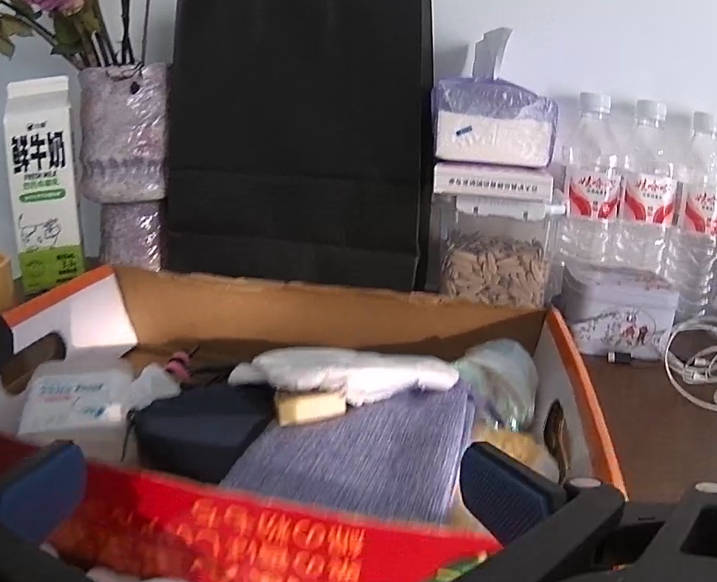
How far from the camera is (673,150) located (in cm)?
50.9

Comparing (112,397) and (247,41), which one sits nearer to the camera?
(112,397)

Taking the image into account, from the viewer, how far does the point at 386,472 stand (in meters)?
0.214

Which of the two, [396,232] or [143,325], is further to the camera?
[396,232]

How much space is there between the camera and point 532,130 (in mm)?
447

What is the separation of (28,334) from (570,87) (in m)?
0.536

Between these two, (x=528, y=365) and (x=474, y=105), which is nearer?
(x=528, y=365)

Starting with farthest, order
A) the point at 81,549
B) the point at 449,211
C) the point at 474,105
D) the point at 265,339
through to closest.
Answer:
the point at 449,211 > the point at 474,105 > the point at 265,339 > the point at 81,549

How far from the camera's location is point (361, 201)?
0.512 m

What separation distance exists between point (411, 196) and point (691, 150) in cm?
30.1

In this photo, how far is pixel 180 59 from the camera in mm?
517

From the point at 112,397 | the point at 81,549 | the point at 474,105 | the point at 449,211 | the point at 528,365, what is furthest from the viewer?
the point at 449,211

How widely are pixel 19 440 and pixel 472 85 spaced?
40.5cm

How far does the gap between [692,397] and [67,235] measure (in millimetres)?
613

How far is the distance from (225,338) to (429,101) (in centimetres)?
26.5

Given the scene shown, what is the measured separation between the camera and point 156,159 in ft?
1.828

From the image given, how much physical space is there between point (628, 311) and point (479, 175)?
17.7 cm

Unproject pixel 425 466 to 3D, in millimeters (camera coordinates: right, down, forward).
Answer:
(26, 66, 210)

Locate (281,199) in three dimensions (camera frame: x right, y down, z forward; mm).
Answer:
(-71, -86, 533)

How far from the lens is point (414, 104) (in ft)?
1.546

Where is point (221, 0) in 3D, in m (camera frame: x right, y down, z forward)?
(-0.124, -0.284, 0.499)

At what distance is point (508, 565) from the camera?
0.067 metres

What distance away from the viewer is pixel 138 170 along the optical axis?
0.553 metres
